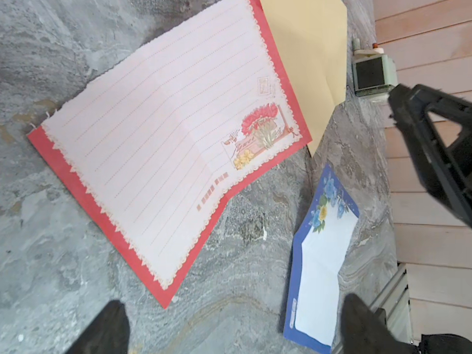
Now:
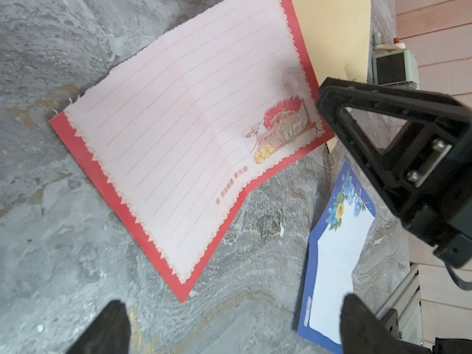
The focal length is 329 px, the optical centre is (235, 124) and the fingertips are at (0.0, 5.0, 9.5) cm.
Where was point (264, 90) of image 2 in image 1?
[241, 98]
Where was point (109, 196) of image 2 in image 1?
[88, 205]
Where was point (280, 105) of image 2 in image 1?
[257, 112]
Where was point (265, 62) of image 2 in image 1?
[241, 71]
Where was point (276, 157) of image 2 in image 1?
[255, 162]
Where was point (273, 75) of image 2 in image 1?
[249, 84]
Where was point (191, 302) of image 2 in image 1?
[173, 308]
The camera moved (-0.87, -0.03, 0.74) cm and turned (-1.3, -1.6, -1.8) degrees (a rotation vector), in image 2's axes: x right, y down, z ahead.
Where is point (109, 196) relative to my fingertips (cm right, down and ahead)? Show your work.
In image 1: (88, 205)
Lens distortion: small
Corrected for the turn = (88, 205) rotated by (1.3, 1.6, 1.8) degrees = (97, 192)
Shift in x = 97 − 109 = -12 px
Pixels from centre = 97 − 235 = -138 px
Depth = (focal length × move right − pixels from centre × move ahead) / shift = (329 × (-0.87) − (-138) × 0.74) / (-12) = (-286.23 − (-102.12)) / (-12) = -184.11 / (-12) = 15.3 cm
Right of the camera ≈ -5.9 cm
Down from the camera ≈ 3.1 cm
Offset = (right, down, depth) − fingertips = (-5.9, 3.1, 15.3) − (0.0, 5.0, 9.5) = (-5.9, -1.9, 5.8) cm
Between the fingers? no
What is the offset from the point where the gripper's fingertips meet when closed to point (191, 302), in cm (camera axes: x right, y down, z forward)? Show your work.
In image 1: (173, 308)
Lens distortion: small
Corrected for the turn = (173, 308) rotated by (1.3, 1.6, 1.8) degrees = (178, 296)
Shift in x = 178 − 191 = -13 px
Pixels from centre = 178 − 235 = -57 px
Depth = (focal length × move right − pixels from centre × move ahead) / shift = (329 × (-0.87) − (-57) × 0.74) / (-13) = (-286.23 − (-42.18)) / (-13) = -244.05 / (-13) = 18.8 cm
Right of the camera ≈ -2.6 cm
Down from the camera ≈ 9.5 cm
Offset = (right, down, depth) − fingertips = (-2.6, 9.5, 18.8) − (0.0, 5.0, 9.5) = (-2.6, 4.5, 9.3) cm
Between the fingers? no
